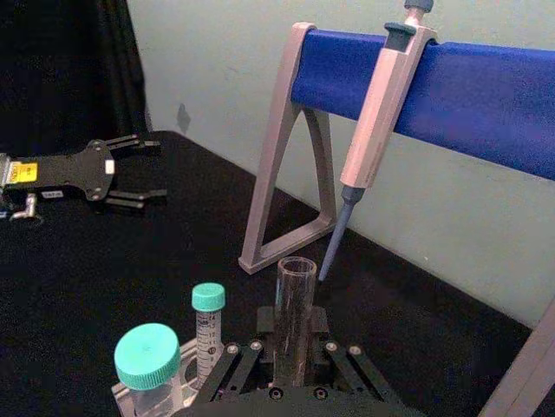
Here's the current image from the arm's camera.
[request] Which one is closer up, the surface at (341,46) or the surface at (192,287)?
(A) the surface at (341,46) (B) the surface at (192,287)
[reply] (A) the surface at (341,46)
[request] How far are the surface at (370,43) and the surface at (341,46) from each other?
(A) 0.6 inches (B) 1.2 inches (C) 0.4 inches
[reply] (B) 1.2 inches
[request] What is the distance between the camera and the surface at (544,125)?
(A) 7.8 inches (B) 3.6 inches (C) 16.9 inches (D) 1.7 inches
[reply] (A) 7.8 inches
